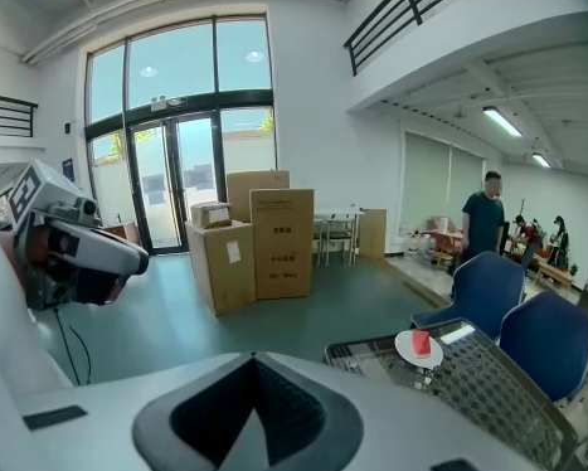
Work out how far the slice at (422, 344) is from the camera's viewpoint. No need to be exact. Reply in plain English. The depth at the slice at (422, 344) is 0.5 m.
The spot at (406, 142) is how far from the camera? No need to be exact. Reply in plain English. In camera coordinates, the spot at (406, 142) has a depth of 3.5 m.
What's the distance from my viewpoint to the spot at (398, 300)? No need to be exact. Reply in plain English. The spot at (398, 300) lies at roughly 2.0 m from the camera.
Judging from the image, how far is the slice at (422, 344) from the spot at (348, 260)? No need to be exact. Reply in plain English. The slice at (422, 344) and the spot at (348, 260) sit about 2.7 m from each other.
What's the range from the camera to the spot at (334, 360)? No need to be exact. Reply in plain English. The estimated depth of the spot at (334, 360) from the camera is 0.5 m.
